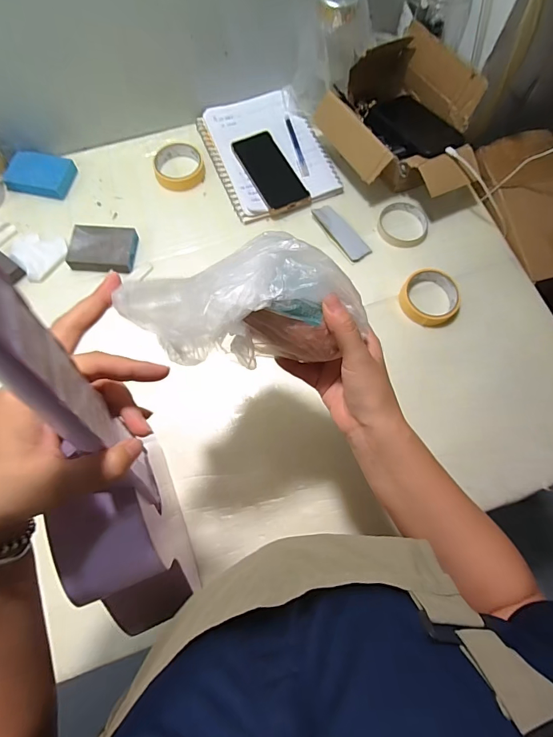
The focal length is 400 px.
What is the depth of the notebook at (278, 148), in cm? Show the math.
Opposite edges: (244, 100), (295, 210)
Real size ≈ 21.3 cm
Size in pixels = √((295 − 244)² + (210 − 100)²) = 121 px
Depth = focal length × real size ÷ size in pixels = 400 × 21.3 ÷ 121 = 70.4 cm
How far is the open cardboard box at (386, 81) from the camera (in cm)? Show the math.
Opposite edges: (355, 63), (470, 183)
Real size ≈ 27.0 cm
Size in pixels = √((470 − 355)² + (183 − 63)²) = 166 px
Depth = focal length × real size ÷ size in pixels = 400 × 27.0 ÷ 166 = 65.1 cm
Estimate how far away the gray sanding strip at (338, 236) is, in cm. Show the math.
Opposite edges: (319, 207), (363, 258)
Real size ≈ 11.2 cm
Size in pixels = √((363 − 319)² + (258 − 207)²) = 67 px
Depth = focal length × real size ÷ size in pixels = 400 × 11.2 ÷ 67 = 66.9 cm
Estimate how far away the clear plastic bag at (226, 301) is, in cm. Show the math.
Opposite edges: (113, 295), (369, 327)
Real size ≈ 19.3 cm
Size in pixels = √((369 − 113)² + (327 − 295)²) = 258 px
Depth = focal length × real size ÷ size in pixels = 400 × 19.3 ÷ 258 = 29.9 cm
